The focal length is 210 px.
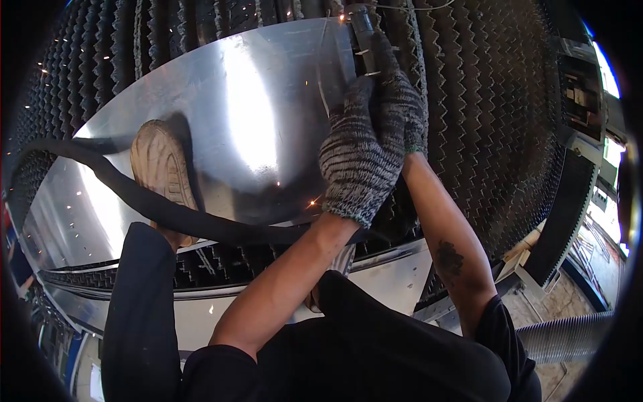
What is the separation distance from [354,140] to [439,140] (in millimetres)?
389

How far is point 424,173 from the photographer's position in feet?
0.802

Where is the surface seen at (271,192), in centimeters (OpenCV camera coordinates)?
(-9.7, -1.2, 41.3)

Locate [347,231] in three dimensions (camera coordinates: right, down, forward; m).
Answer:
(0.031, 0.036, 0.220)

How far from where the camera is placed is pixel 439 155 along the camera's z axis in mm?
479

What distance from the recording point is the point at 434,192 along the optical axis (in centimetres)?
24.2

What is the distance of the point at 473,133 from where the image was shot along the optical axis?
0.470 m

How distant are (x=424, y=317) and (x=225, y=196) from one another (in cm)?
119.4

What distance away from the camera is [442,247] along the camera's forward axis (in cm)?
24.4

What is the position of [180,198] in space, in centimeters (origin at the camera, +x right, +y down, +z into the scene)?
(-25.5, 0.0, 31.7)

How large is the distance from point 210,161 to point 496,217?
42.79 inches

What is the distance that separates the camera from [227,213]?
41.2 centimetres

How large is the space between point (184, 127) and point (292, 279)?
1.150 feet

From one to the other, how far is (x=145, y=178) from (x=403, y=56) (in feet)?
1.946

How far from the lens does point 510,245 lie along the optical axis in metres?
0.866

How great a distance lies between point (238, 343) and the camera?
0.188 metres

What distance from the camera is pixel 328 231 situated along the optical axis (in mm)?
215
